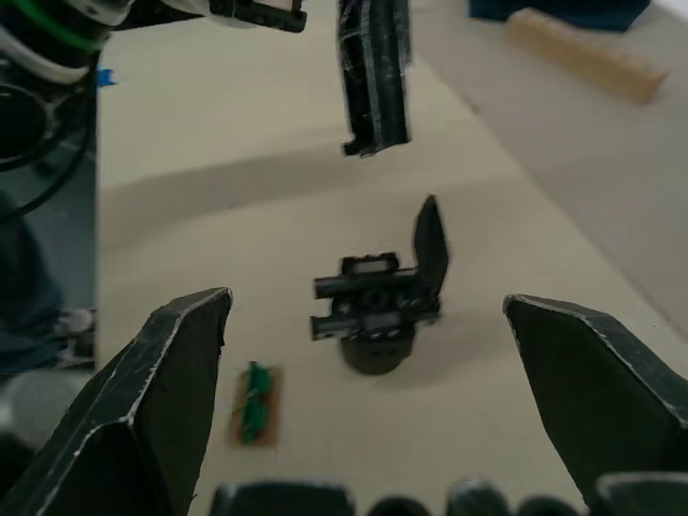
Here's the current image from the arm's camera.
The point at 100,259 and the point at 10,128: which one is nearer to the camera?
point at 10,128
Would you say the point at 65,335 is behind the point at 130,371, depth-wise, from the camera's view?
yes
From where this photo was taken, how far away is the point at 391,51 in mm?
127
I'd like the distance from the camera to the point at 402,272. Report lengths in mm.
254
What distance is the point at 620,96 from the camera at in mm?
477
The point at 65,335 from the point at 100,259, distance in mm?
755
